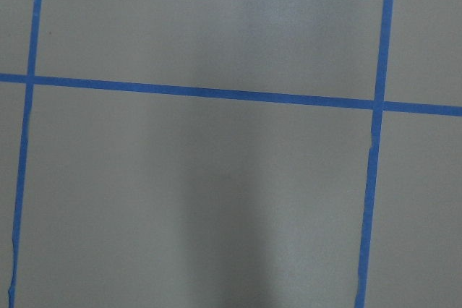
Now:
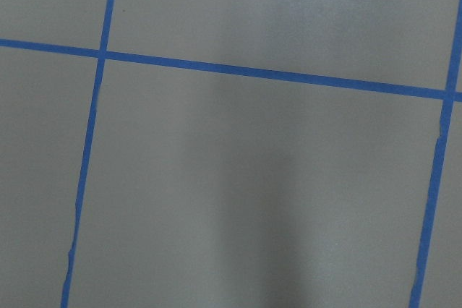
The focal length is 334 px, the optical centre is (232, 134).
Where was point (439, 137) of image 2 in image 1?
[371, 146]
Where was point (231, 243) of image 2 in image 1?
[177, 266]
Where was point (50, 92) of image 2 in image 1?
out of view
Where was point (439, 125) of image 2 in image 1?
[371, 134]
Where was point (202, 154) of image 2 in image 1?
[142, 178]
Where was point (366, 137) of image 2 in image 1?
[303, 151]
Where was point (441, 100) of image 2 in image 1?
[371, 110]
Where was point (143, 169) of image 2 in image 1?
[82, 197]
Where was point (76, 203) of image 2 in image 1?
[13, 238]
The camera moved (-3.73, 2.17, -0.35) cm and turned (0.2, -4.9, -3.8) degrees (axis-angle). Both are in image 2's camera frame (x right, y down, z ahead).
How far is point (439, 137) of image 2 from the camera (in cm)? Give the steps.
In image 1: (371, 146)
Lens distortion: small
Corrected for the turn = (371, 146) rotated by (-0.2, 4.9, 3.8) degrees = (405, 158)
Disparity in x = 405 - 439 = -34 px
Pixels from centre = 405 - 232 = 173 px
Depth = (focal length * move right - pixels from centre * move ahead) / disparity = (334 * (-3.73) - 173 * (-0.35)) / (-34) = (-1245.82 - (-60.55)) / (-34) = -1185.27 / (-34) = 34.9 cm
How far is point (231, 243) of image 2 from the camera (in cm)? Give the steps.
In image 1: (177, 266)
Lens distortion: small
Corrected for the turn = (177, 266) rotated by (-0.2, 4.9, 3.8) degrees = (197, 263)
Disparity in x = 197 - 231 = -34 px
Pixels from centre = 197 - 232 = -35 px
Depth = (focal length * move right - pixels from centre * move ahead) / disparity = (334 * (-3.73) - (-35) * (-0.35)) / (-34) = (-1245.82 - 12.25) / (-34) = -1258.07 / (-34) = 37.0 cm
